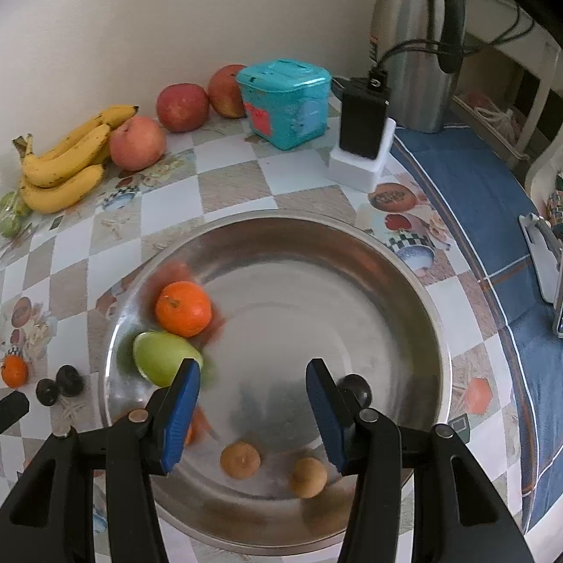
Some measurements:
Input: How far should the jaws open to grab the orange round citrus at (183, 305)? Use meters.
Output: ~0.039 m
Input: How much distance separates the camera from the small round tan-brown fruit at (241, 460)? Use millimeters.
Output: ~144 mm
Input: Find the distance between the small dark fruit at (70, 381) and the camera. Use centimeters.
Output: ~18.3 cm
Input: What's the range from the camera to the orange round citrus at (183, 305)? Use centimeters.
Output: ~17.5 cm
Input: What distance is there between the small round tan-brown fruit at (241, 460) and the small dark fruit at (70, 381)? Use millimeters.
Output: ~157 mm
